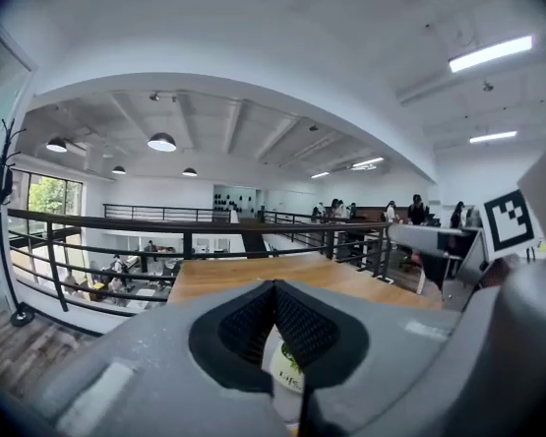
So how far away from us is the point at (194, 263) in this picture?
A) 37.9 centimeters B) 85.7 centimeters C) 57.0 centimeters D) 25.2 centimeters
B
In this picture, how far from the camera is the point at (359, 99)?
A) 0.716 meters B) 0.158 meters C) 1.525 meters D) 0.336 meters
C
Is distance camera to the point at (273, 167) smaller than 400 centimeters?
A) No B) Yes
A
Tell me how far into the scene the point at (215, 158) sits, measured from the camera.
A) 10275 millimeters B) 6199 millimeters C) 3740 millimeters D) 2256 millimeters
B
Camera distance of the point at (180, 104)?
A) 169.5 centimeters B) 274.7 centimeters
B
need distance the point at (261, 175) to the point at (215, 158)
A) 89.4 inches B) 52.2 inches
A
